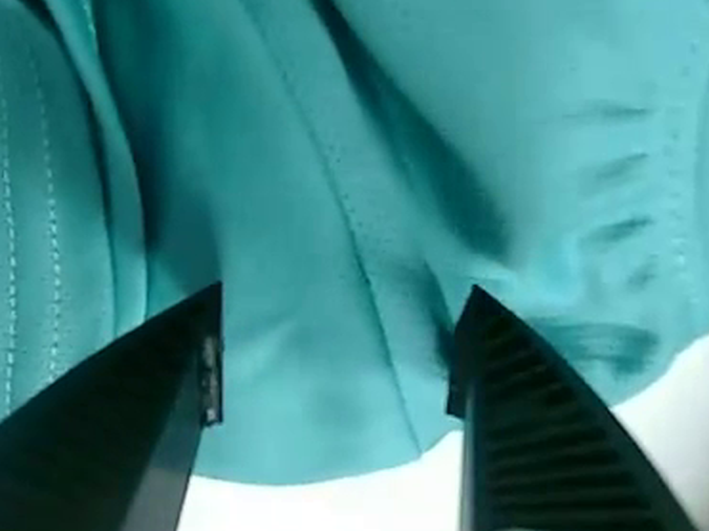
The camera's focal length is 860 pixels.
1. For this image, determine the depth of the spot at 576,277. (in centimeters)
Roughly 14.6 cm from the viewpoint.
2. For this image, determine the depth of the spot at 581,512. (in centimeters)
Roughly 8.9 cm from the viewpoint.
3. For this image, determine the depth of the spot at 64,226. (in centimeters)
Roughly 13.1 cm from the viewpoint.
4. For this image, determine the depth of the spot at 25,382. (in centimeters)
Roughly 14.2 cm from the viewpoint.
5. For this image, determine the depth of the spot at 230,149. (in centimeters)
Roughly 12.5 cm from the viewpoint.
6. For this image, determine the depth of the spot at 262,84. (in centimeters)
Roughly 12.1 cm from the viewpoint.
